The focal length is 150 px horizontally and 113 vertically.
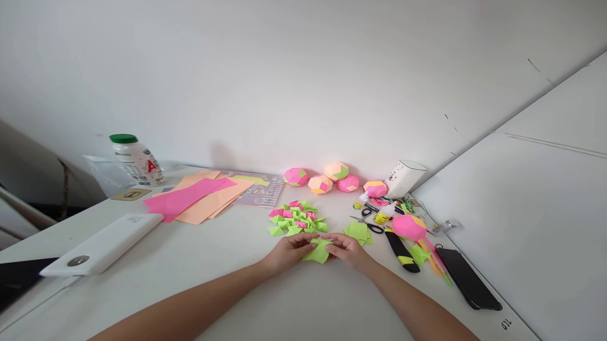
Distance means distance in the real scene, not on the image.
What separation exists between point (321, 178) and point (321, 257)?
300 millimetres

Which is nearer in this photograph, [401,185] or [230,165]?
[401,185]

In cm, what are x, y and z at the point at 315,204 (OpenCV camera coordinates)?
(4.4, 15.8, 53.1)

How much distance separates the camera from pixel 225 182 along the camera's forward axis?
23.79 inches

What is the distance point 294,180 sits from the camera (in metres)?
0.575

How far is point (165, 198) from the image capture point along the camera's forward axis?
514 millimetres

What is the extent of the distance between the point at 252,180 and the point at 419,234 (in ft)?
1.950

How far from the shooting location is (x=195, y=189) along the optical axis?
0.553 m

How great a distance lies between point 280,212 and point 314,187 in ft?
0.504

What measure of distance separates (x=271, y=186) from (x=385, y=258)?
463mm

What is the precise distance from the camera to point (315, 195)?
58.1cm

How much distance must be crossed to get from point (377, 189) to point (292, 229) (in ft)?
1.184

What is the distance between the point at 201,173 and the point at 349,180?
21.54 inches

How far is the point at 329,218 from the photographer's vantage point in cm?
47.7

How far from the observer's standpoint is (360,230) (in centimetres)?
43.8

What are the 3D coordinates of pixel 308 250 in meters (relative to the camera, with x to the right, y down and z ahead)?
(0.012, 0.232, 0.336)

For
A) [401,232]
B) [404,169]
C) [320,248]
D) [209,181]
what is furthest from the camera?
[209,181]

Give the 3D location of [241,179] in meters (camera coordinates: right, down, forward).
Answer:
(-0.227, 0.045, 0.628)

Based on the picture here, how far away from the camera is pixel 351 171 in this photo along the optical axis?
2.030 feet

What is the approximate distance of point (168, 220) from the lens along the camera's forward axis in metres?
0.450

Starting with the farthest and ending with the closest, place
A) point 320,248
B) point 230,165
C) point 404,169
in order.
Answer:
point 230,165 > point 404,169 > point 320,248

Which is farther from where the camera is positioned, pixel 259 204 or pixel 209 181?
pixel 209 181

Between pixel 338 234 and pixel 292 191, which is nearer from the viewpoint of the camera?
pixel 338 234
